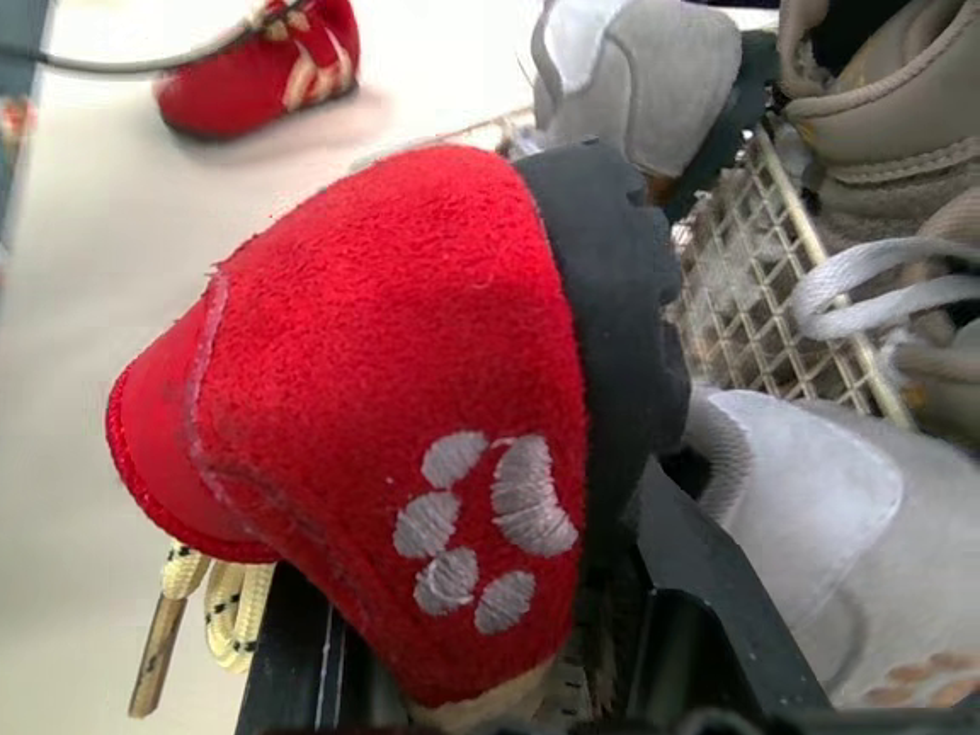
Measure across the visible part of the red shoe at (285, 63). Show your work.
True size ~ 14.8 cm
Edge pixels: (163, 113), (357, 35)
Size in the image = sqrt((357 - 163)**2 + (113 - 35)**2) = 209 px
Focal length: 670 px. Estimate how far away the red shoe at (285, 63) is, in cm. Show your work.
Depth = focal length * true size / size in the image = 670 * 14.8 / 209 = 47.4 cm
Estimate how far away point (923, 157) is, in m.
0.158
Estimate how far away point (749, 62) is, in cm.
18.3
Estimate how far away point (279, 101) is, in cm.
46.2
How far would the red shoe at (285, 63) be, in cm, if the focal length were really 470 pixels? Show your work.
Depth = focal length * true size / size in the image = 470 * 14.8 / 209 = 33.3 cm
